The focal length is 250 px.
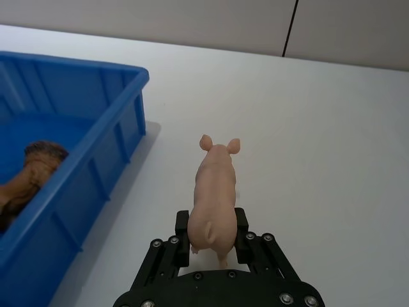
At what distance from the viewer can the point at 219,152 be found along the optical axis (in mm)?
184

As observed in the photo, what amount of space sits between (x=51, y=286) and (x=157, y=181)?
11.6 cm

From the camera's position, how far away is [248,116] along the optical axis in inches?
13.02

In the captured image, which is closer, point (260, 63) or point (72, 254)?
point (72, 254)

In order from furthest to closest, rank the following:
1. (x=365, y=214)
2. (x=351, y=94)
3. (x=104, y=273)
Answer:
(x=351, y=94) > (x=365, y=214) > (x=104, y=273)

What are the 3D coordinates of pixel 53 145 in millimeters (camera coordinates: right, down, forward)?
(-133, -8, 222)

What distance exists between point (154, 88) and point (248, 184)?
21.3 cm

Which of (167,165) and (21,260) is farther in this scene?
(167,165)

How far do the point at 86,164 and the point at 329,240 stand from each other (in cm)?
19.8

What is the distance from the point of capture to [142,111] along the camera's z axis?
0.268m

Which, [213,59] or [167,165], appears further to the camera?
[213,59]

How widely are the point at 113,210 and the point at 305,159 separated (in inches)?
8.10

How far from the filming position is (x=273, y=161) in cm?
27.3

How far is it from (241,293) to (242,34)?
1.526ft

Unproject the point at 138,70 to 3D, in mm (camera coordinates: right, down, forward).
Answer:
(-65, -83, 251)

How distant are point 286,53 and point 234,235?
0.425 m

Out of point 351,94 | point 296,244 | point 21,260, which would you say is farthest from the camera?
point 351,94

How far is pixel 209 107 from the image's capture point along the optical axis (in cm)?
34.2

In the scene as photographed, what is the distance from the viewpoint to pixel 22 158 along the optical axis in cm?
25.3

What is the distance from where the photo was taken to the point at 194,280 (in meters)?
0.108

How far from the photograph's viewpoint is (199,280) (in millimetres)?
108

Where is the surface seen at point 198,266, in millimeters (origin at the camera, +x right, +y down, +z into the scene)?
(-4, 85, 188)

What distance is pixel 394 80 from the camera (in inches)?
16.52
